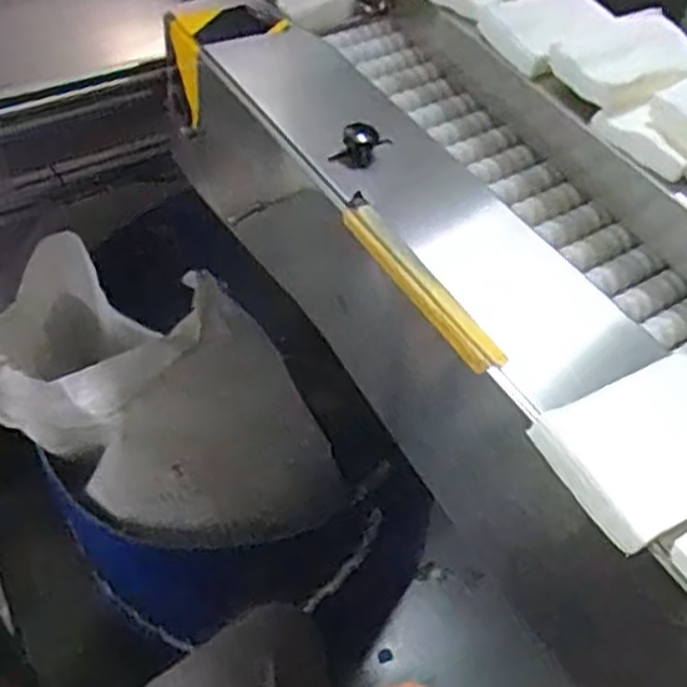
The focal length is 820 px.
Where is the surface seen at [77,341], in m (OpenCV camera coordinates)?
(-0.341, -0.003, 1.042)

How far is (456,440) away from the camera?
97.6cm

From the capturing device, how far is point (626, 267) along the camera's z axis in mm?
595

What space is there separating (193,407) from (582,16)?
505mm

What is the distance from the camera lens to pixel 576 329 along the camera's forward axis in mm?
565

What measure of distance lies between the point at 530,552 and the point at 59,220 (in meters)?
0.750

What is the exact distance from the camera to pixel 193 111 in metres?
0.672

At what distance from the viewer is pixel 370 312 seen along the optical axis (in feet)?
2.995

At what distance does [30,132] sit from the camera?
1.023 m

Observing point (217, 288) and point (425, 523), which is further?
point (425, 523)

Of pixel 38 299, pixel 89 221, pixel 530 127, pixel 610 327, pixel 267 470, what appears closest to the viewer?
pixel 610 327

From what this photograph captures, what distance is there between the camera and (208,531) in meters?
0.901

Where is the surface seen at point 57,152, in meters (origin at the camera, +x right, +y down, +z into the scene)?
(-0.379, -0.252, 1.057)

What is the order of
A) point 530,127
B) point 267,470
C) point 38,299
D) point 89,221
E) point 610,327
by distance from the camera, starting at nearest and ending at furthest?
point 610,327 → point 530,127 → point 267,470 → point 38,299 → point 89,221

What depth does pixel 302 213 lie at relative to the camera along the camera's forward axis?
0.832 metres

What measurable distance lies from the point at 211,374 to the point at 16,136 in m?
0.463

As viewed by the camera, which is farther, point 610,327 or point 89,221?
point 89,221

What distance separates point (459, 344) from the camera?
1.471ft

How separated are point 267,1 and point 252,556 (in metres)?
0.745

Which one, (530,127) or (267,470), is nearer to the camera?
(530,127)

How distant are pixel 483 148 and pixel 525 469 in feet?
1.463

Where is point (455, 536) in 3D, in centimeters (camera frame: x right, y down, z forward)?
(13.4, 23.0, 99.9)

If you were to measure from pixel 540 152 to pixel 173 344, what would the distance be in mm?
385
